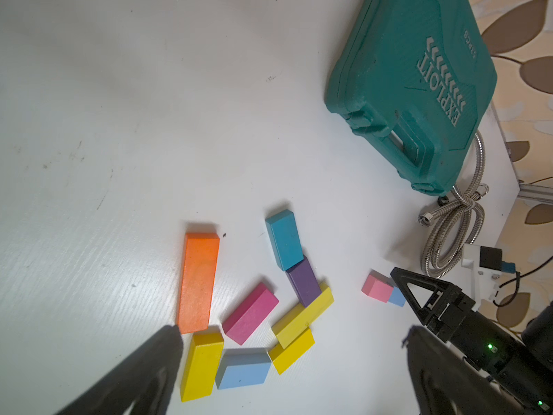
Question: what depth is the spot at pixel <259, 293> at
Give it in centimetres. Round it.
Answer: 26cm

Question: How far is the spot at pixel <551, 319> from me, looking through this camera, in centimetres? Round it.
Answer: 24cm

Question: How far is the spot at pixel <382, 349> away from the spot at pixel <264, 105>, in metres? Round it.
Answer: 0.47m

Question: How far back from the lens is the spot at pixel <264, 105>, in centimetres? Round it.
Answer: 22cm

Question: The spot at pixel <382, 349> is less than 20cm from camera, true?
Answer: no

